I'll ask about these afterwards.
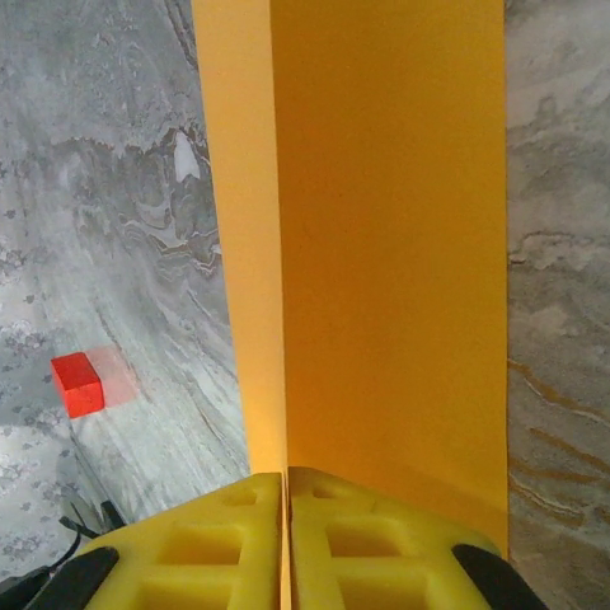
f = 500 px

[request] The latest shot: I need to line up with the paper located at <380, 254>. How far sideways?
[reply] right: 16 millimeters
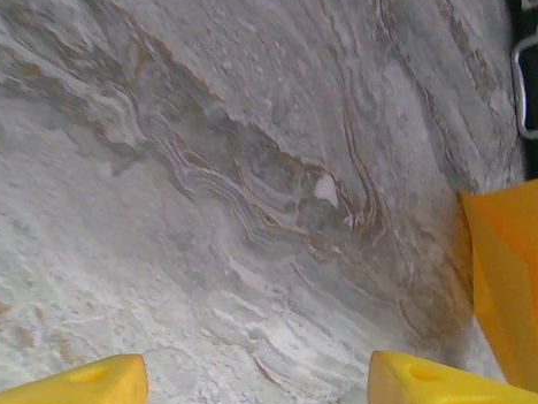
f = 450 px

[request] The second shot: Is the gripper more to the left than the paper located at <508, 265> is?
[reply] yes
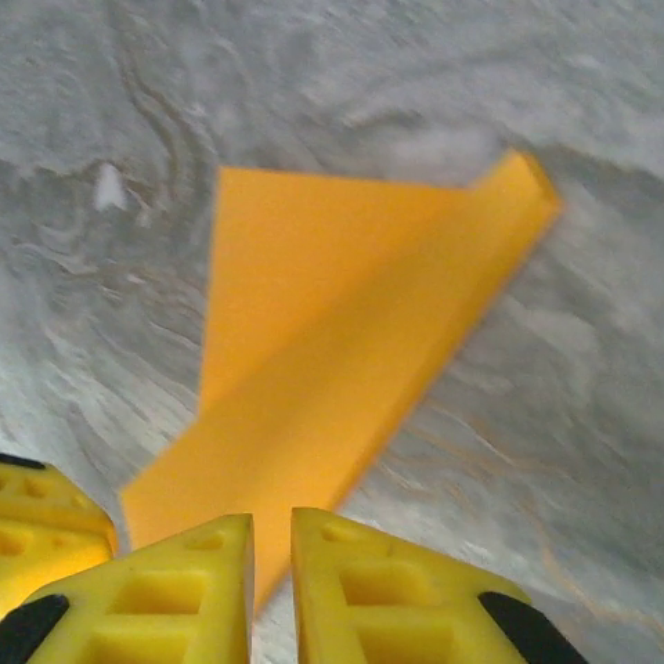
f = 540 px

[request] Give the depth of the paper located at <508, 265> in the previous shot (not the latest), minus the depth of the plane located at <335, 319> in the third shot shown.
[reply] 210 millimeters
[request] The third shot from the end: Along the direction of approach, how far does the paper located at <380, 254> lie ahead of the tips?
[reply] 11 millimeters
